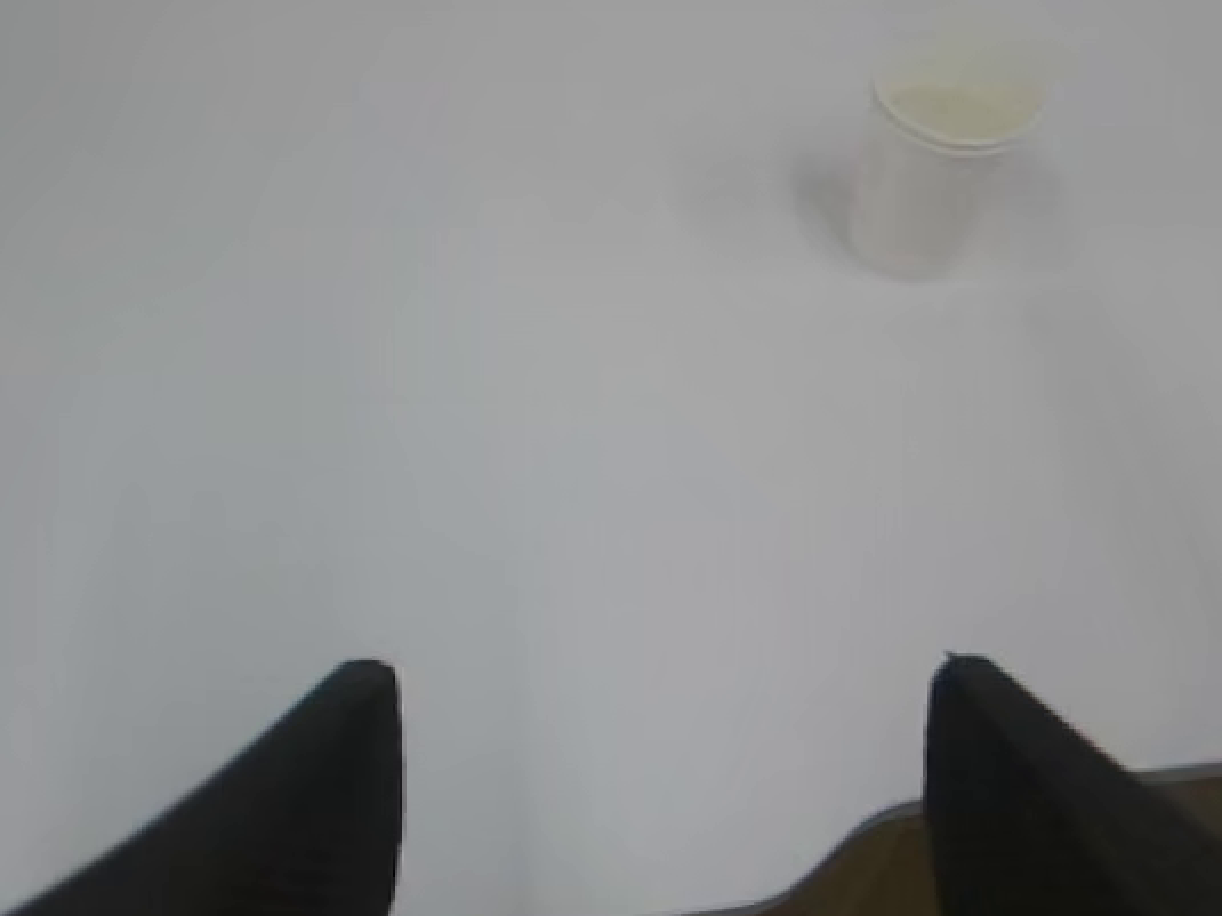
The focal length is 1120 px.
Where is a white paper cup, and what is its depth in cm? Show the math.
Location: (955, 97)
Edge pixels: (869, 120), (984, 185)
Apparent span = sqrt((984 - 869)^2 + (185 - 120)^2) = 132 px
Actual span ≈ 5.2 cm
Depth = focal length * actual span / apparent span = 1120 * 5.2 / 132 = 44.1 cm
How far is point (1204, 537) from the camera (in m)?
0.414
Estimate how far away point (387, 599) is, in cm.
36.8
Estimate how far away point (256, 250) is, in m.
0.460
